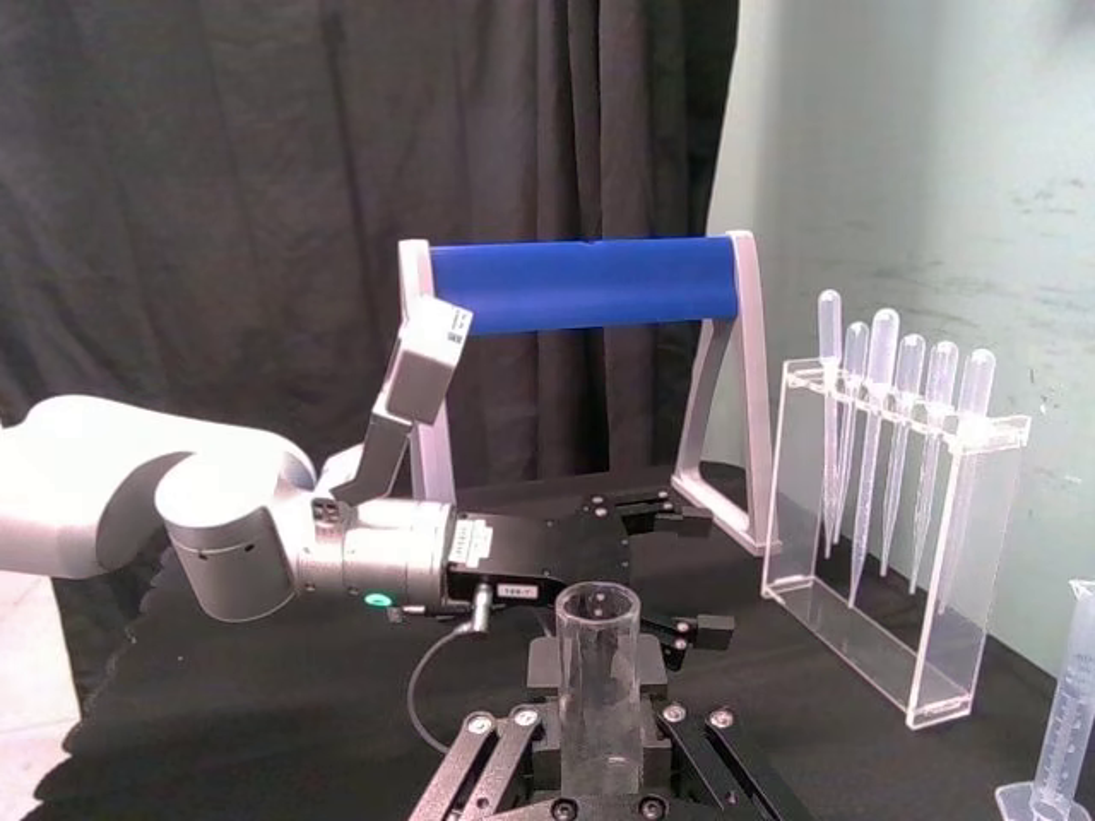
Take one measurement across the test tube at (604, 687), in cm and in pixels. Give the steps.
True size: about 1.7 cm
Opposite edges: (559, 689), (638, 687)
Apparent size = sqrt((638 - 559)^2 + (689 - 687)^2) = 79 px
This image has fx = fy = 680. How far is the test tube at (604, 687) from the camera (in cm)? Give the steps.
Distance from the camera = focal length * true size / apparent size = 680 * 1.7 / 79 = 14.6 cm
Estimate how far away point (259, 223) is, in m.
1.134
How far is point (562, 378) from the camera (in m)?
1.057
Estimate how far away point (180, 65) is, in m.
1.054
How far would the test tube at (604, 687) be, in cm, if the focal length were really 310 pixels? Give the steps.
Distance from the camera = focal length * true size / apparent size = 310 * 1.7 / 79 = 6.7 cm
